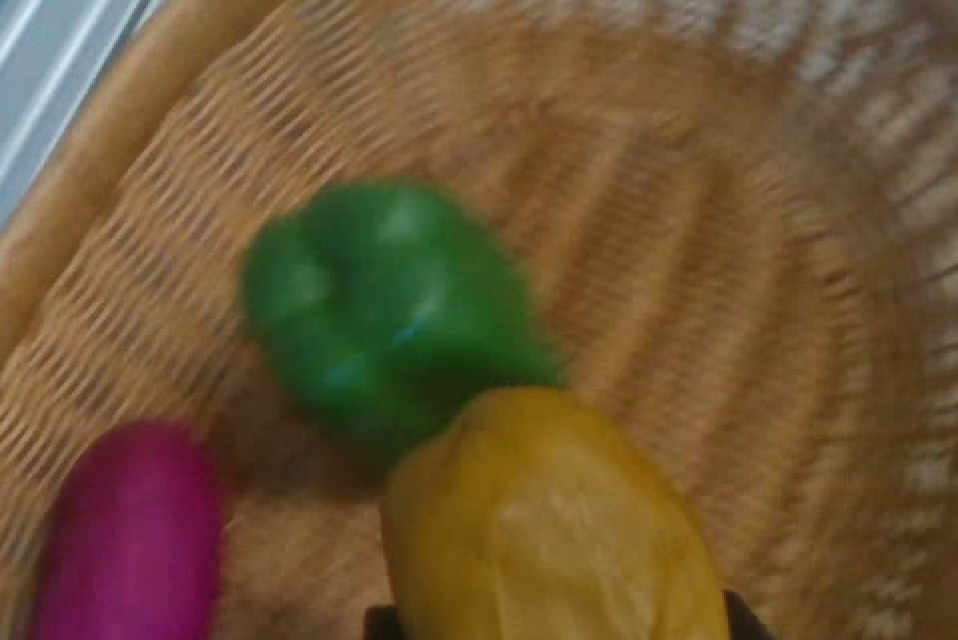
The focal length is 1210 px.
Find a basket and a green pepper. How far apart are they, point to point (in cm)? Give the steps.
Basket: at (734, 205), depth ≈ 36.3 cm
Green pepper: at (383, 313), depth ≈ 29.2 cm
Gap in the image plane ≈ 11.4 cm
Depth gap = 36.3 - 29.2 = 7.1 cm
Total distance = √(gap in the image plane² + depth gap²) = √(11.4² + 7.1²) = 13.4 cm
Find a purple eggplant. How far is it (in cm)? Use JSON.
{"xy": [115, 614], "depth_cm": 29.9}
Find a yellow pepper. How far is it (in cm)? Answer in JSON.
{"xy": [564, 614], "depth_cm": 15.7}
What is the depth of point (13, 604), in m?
0.33
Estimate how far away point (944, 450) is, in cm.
31.9
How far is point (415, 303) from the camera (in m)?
0.29
